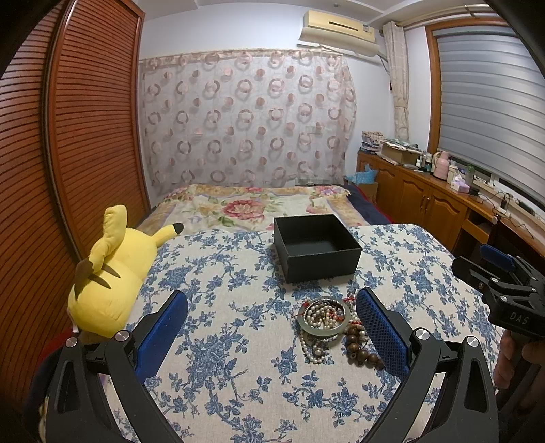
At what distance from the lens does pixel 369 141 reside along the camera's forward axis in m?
2.037

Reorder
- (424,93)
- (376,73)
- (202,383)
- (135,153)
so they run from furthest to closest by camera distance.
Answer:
1. (376,73)
2. (424,93)
3. (135,153)
4. (202,383)

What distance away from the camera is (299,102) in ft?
6.106

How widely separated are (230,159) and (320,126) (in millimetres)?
1021

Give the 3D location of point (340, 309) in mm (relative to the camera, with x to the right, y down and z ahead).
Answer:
(94, 107, 266)

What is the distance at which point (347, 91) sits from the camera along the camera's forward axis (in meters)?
1.812

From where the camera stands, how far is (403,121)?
168.2cm

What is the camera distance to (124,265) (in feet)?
1.651

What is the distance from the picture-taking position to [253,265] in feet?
1.226

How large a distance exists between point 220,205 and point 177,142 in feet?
3.732

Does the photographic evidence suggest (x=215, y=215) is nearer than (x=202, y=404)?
No

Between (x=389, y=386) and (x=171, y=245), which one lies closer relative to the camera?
(x=389, y=386)

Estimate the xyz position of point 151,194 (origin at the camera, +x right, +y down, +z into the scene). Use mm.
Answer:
(-1386, -427, 2094)

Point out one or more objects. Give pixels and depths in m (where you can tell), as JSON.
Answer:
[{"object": "brown wooden bead bracelet", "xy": [361, 351]}, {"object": "yellow plush toy", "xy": [112, 276], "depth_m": 0.447}, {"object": "pale green bangle", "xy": [324, 319]}]

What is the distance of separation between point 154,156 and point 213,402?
2329 millimetres

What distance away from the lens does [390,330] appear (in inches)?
2.75

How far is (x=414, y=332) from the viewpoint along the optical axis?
6.2 cm

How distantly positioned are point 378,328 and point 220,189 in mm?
1497
